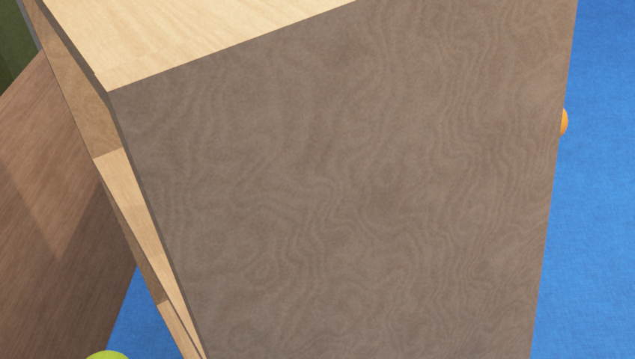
Question: How long would a straight line from the spot at pixel [210, 142] to the spot at pixel [490, 322] be? Give it in cm. A rough figure will do. Digits only.
Answer: 29

Question: From this vantage point, how far off is the spot at pixel [431, 324]? Give it in cm. A rough figure will do. Digits only.
Answer: 41

Question: Can you tell how far the spot at pixel [490, 322] is from the camera? Give it in cm. A rough figure will do. Digits only.
Answer: 46

Question: Measure the straight-line distance from the spot at pixel [431, 324] to the spot at pixel [160, 314]. Give it in cm. A rough figure will do. Digits only.
Answer: 38

